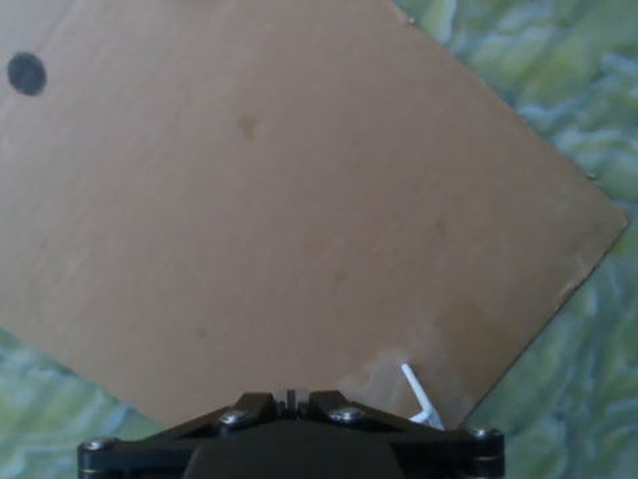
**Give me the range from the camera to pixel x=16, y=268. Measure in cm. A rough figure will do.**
35 cm.

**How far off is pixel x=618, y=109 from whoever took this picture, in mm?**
383 mm.

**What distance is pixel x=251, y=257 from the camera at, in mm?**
364 mm.

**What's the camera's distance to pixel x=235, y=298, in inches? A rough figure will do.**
15 in.

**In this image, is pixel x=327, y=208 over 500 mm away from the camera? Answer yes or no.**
No.

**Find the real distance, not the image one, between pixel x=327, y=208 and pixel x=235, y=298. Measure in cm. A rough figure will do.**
8 cm.

